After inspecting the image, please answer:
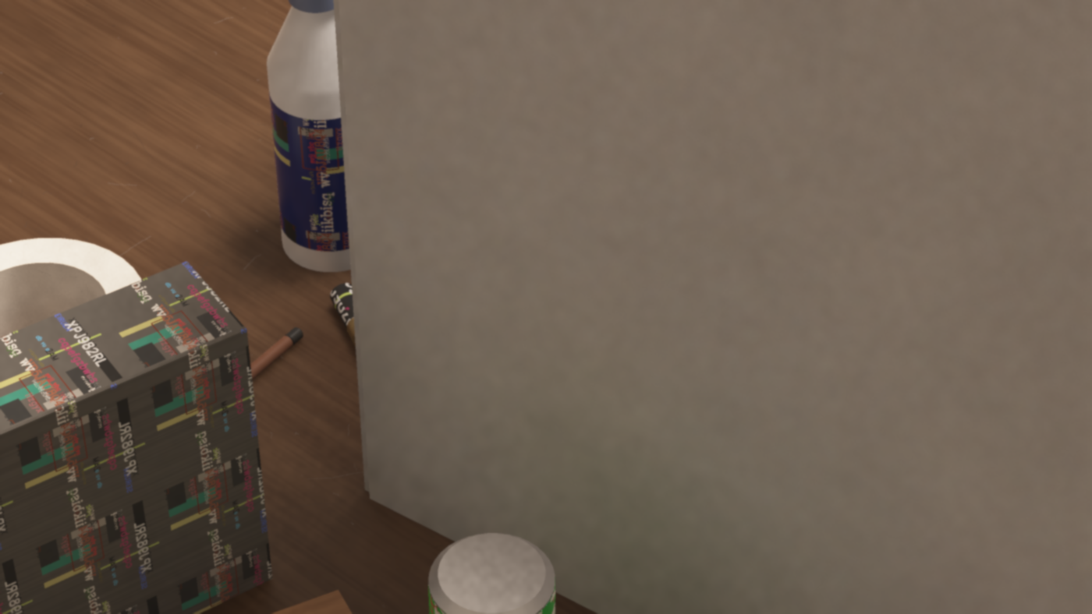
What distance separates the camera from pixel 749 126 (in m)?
0.977

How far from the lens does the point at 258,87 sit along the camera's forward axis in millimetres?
1533

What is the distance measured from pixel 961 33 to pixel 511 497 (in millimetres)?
398

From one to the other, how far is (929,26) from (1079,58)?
0.058 m

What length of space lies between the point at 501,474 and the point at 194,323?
0.556 ft

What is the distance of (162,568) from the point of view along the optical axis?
118.1 centimetres

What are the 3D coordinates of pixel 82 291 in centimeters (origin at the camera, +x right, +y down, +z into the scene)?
(-24.6, -0.8, 134.3)

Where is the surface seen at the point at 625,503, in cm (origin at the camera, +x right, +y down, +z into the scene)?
(3.6, 9.0, 115.6)

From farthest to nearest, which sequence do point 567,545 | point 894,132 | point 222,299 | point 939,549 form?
1. point 222,299
2. point 567,545
3. point 939,549
4. point 894,132

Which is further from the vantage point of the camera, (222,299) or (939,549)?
(222,299)

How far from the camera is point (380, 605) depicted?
1220 millimetres

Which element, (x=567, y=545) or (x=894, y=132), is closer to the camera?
(x=894, y=132)

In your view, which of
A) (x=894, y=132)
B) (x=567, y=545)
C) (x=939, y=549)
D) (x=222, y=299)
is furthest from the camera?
(x=222, y=299)

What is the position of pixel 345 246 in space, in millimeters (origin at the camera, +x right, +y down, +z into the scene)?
(-111, -33, 1394)

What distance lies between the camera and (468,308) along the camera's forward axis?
114.1cm

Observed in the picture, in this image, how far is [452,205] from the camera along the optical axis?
1107mm

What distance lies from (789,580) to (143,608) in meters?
0.306

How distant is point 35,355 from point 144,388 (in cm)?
5.0

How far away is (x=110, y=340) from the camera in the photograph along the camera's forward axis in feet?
3.665

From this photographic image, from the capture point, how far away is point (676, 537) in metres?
1.148

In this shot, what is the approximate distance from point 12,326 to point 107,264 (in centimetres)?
6.8

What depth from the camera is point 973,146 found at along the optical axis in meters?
0.918

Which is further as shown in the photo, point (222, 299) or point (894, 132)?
point (222, 299)
